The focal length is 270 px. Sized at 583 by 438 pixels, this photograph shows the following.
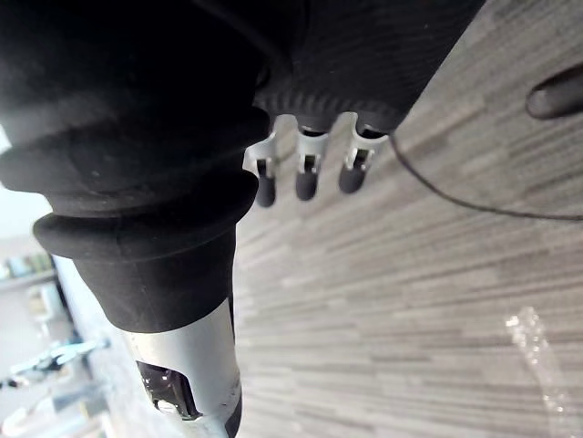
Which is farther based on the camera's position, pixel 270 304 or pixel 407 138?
pixel 270 304

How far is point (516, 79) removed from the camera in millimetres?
443

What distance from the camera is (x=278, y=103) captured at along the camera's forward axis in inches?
3.49

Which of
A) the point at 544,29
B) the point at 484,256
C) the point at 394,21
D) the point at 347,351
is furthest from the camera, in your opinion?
the point at 347,351

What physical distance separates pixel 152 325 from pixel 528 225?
0.619 meters

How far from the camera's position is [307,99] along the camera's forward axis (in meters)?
0.090

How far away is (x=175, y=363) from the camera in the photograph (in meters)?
0.074

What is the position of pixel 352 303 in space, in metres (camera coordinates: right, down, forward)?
(0.194, 0.208, 0.791)

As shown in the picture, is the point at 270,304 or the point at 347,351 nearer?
the point at 347,351

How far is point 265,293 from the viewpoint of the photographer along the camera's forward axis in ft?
3.503

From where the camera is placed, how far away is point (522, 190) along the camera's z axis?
18.64 inches

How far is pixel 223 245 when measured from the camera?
0.075 m

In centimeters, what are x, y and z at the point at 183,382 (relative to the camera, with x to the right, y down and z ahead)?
(-2.8, 4.2, 7.5)

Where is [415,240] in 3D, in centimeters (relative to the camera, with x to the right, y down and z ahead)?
(29.6, 2.2, 62.3)

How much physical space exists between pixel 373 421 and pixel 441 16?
1019 millimetres

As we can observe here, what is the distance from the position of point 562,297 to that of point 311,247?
55.4cm

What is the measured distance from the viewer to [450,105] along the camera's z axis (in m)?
0.514

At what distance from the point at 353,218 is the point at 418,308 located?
0.869 ft

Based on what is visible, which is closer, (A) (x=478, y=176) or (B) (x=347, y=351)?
(A) (x=478, y=176)

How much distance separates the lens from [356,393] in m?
0.855

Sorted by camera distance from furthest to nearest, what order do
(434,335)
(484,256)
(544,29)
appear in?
(434,335) > (484,256) > (544,29)

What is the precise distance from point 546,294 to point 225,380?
63.1 cm

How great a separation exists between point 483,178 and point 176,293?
1.975 feet
